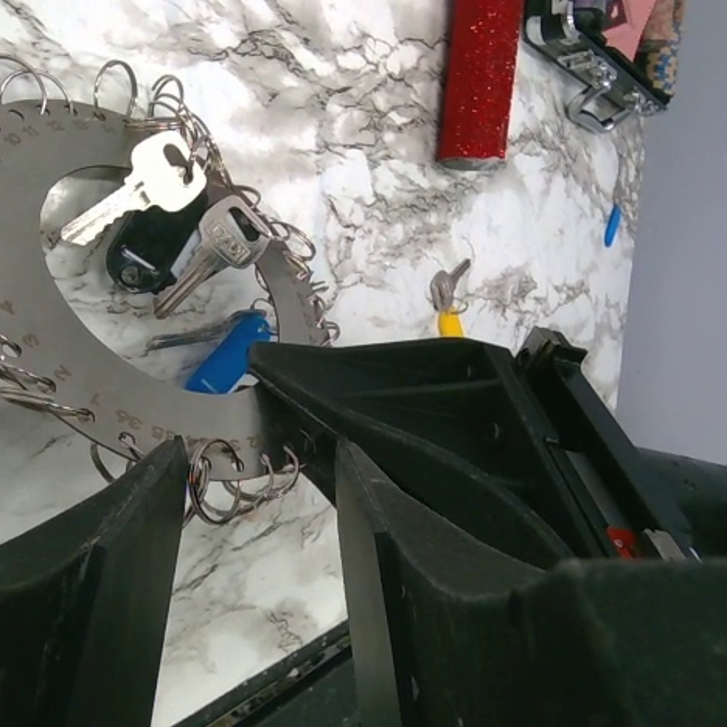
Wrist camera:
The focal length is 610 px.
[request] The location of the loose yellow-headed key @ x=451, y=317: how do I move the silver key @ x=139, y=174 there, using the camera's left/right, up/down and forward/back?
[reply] right: 6.4 in / down: 1.0 in / forward: 8.3 in
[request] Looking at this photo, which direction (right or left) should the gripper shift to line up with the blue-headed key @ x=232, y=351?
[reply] left
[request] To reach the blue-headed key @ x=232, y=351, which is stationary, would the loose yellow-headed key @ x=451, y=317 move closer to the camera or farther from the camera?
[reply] closer
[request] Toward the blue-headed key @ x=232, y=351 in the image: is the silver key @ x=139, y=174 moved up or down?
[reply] down
